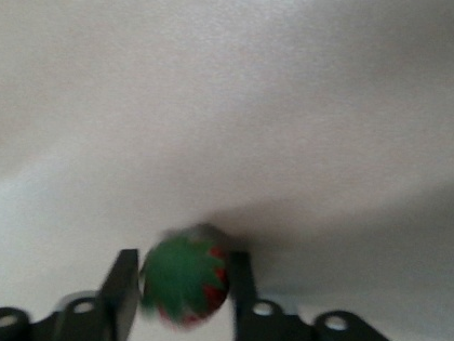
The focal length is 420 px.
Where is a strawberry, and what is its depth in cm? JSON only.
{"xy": [183, 280], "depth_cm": 13.2}
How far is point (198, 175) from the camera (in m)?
0.15
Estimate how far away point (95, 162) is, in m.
0.17
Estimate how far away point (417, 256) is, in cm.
12.7
